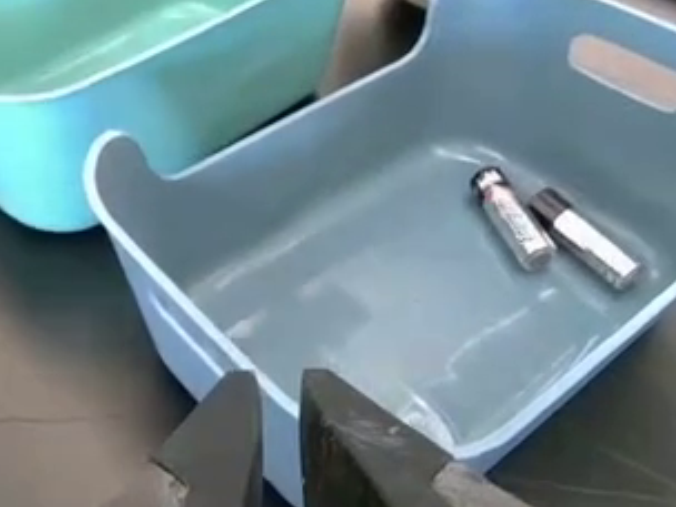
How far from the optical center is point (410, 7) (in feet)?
1.44

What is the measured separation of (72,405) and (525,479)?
149 millimetres

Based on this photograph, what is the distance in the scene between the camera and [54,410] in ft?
0.77

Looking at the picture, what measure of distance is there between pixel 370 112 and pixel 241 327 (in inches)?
4.04

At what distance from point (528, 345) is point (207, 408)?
0.20 meters

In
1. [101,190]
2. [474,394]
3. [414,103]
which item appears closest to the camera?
[101,190]

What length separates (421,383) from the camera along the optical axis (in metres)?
0.25

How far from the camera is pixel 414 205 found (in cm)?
31.4

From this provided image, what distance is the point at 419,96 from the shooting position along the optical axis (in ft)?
1.03

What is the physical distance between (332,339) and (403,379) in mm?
28

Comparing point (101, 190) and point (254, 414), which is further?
point (101, 190)

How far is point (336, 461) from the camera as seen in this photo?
3.29 inches

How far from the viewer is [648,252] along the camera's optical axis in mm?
300

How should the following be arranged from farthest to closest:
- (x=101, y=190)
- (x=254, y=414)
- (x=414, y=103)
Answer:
(x=414, y=103) → (x=101, y=190) → (x=254, y=414)

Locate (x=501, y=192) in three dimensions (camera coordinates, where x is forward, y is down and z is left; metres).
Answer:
(0.307, -0.024, -0.063)

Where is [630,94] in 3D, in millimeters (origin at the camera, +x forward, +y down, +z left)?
(286, -57, -103)

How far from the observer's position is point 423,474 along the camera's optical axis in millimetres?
73

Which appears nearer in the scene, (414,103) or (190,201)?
(190,201)

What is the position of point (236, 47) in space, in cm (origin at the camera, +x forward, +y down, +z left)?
(28.1, -8.0, 4.0)

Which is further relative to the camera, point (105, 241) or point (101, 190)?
point (105, 241)

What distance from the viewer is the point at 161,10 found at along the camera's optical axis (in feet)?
1.33

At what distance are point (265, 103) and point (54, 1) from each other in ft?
0.42

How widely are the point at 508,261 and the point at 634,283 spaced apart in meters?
0.04
